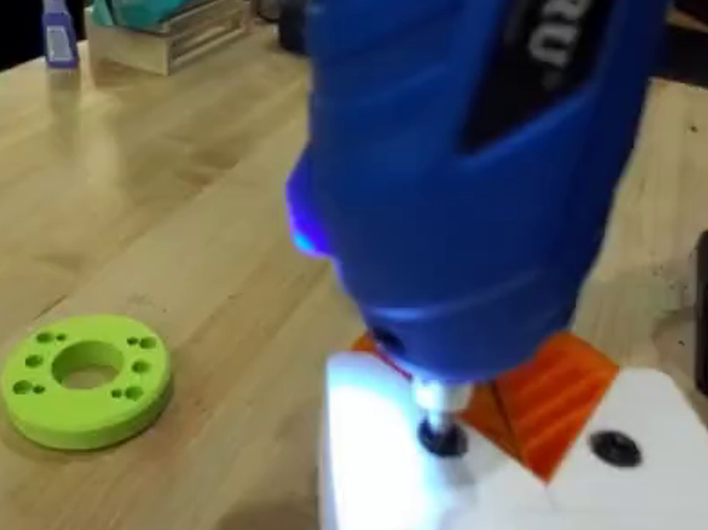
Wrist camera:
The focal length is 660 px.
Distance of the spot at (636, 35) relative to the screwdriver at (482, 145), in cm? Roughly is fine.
2 cm.

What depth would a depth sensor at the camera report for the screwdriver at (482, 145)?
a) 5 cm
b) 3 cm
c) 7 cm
c) 7 cm

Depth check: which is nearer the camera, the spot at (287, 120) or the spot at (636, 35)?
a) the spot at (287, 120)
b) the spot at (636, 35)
b) the spot at (636, 35)

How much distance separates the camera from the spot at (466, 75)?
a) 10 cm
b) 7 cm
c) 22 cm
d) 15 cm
b) 7 cm

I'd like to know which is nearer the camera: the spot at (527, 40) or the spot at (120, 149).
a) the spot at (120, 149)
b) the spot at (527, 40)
b) the spot at (527, 40)

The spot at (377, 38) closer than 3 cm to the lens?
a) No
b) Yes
a) No

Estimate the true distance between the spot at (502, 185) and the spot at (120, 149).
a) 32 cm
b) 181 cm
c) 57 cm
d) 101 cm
c) 57 cm

